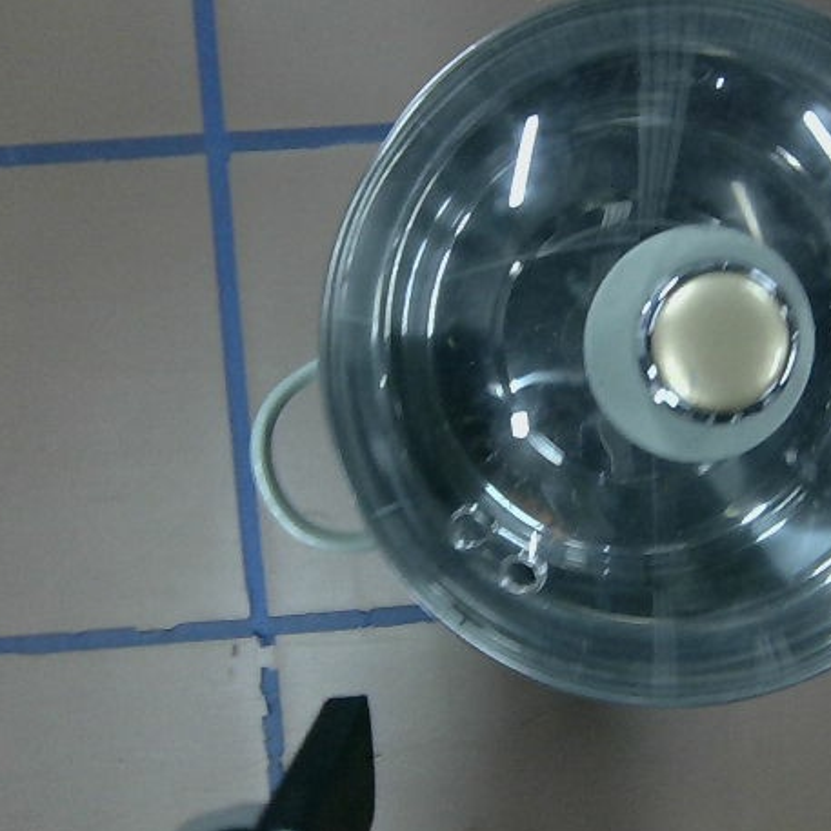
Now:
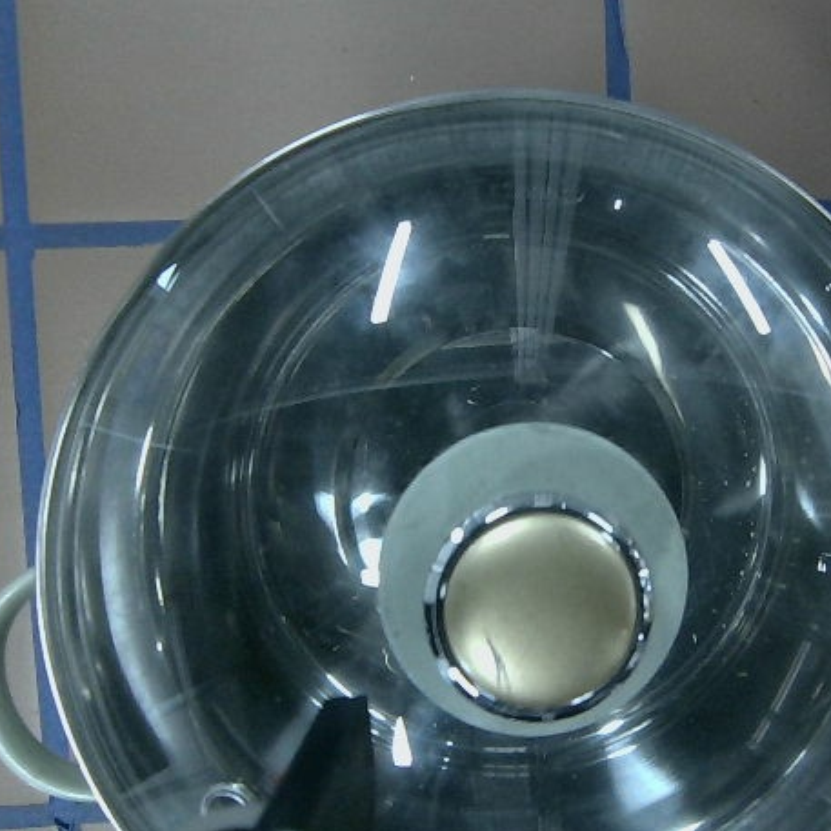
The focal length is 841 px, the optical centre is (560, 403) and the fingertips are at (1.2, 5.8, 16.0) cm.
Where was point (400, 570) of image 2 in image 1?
[606, 334]
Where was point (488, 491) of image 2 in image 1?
[672, 264]
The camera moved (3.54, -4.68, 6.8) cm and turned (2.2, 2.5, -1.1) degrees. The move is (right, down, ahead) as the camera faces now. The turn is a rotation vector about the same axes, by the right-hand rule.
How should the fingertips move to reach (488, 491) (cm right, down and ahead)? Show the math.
Match in image 1: (672, 264)
Lens distortion: small
Corrected for the turn = (672, 264) rotated by (-2.2, -2.5, 1.1) degrees = (637, 299)
Parallax in y = 299 - 491 = -192 px
Pixels from centre = 299 - 403 = -104 px
Depth = (focal length * move down - pixels from centre * move ahead) / parallax = (841 * (-4.68) - (-104) * 6.8) / (-192) = (-3935.88 - (-707.2)) / (-192) = -3228.68 / (-192) = 16.8 cm
Right of the camera = (x - centre x) * depth / focal length = (488 - 560) * 16.8 / 841 = -1.4 cm
Down from the camera = (y - centre y) * depth / focal length = (491 - 403) * 16.8 / 841 = 1.8 cm
Offset = (right, down, depth) - fingertips = (-1.4, 1.8, 16.8) - (1.2, 5.8, 16.0) = (-2.6, -4.0, 0.8) cm
Would closing now pinch that exact spot? no
